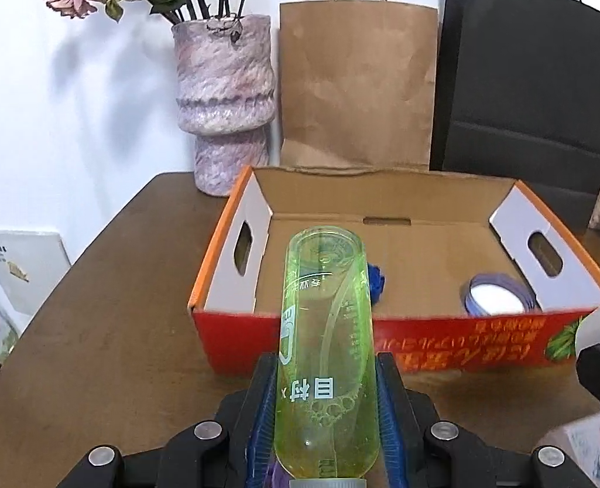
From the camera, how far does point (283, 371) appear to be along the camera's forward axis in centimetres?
10.4

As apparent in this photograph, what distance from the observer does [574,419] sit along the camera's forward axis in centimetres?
19.3

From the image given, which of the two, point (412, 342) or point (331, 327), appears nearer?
point (331, 327)

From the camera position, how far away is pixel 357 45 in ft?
1.299

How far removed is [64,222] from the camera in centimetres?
69.2

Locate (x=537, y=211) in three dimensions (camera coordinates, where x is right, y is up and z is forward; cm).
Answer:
(25.9, 4.0, 33.3)

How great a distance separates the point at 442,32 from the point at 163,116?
17.16 inches

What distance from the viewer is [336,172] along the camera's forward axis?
15.42 inches

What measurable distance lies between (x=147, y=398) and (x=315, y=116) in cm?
38.3

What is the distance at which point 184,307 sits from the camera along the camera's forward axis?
311 mm

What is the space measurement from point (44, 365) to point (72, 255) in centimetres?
59.8

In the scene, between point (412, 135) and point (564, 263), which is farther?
point (412, 135)

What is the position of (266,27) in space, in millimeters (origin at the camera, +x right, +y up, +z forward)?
(-45, 263, 380)

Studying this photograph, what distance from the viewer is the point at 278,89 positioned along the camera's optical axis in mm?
470

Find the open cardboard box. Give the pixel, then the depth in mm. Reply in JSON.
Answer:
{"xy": [386, 341], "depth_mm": 215}

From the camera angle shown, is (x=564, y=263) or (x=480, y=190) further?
(x=480, y=190)

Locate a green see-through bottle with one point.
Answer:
(325, 348)

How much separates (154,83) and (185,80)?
16.4cm

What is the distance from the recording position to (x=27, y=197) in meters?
0.663
